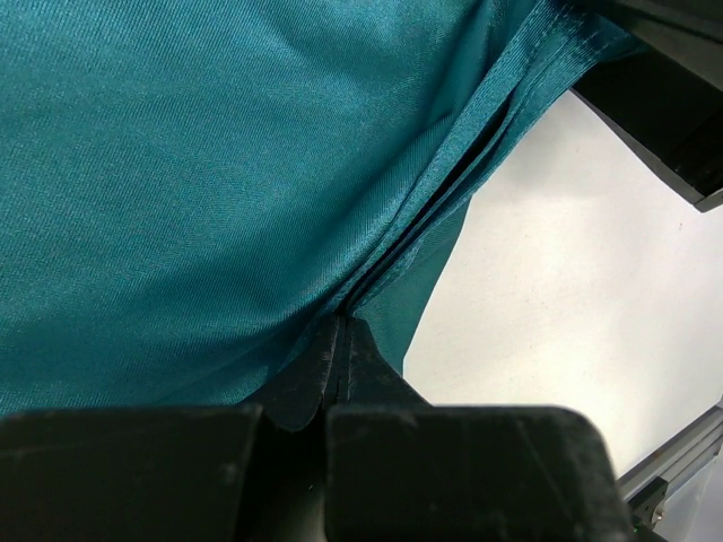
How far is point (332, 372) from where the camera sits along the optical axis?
0.095m

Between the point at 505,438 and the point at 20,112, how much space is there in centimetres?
10.8

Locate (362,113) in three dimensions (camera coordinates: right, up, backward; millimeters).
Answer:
(-1, 50, -136)

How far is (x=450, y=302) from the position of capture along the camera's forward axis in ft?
0.644

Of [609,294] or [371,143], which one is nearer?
[371,143]

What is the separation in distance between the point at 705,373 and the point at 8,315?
612 mm

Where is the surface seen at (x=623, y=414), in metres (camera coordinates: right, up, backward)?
(0.218, -0.116, -0.369)

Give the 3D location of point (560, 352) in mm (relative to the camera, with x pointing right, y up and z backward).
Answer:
(121, -47, -271)

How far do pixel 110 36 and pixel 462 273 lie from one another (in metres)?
0.150

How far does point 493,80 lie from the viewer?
137mm

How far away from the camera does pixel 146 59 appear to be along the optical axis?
0.098 meters

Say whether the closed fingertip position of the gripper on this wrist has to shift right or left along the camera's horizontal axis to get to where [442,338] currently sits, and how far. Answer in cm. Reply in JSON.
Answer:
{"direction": "right", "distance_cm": 4.1}

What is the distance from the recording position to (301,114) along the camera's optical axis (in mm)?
124

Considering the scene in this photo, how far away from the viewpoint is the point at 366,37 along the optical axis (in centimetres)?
12.6

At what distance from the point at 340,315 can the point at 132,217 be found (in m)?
0.067

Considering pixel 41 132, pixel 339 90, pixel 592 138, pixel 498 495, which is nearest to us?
pixel 498 495

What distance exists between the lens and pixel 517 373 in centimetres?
24.8

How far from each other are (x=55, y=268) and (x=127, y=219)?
19 mm

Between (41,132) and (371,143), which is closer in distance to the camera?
(41,132)

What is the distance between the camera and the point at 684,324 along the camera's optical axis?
0.396 m

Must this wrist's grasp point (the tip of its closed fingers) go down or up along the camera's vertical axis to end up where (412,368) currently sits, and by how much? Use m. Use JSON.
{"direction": "down", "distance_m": 0.024}

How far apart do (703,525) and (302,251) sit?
80.9cm

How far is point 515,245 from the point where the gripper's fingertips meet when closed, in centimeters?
10.6

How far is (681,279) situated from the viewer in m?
0.360

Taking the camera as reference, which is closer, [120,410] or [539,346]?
[120,410]

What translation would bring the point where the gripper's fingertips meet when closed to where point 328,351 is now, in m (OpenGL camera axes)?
(-0.003, -0.002, 0.042)

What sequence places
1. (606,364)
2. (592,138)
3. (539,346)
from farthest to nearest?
(606,364)
(539,346)
(592,138)
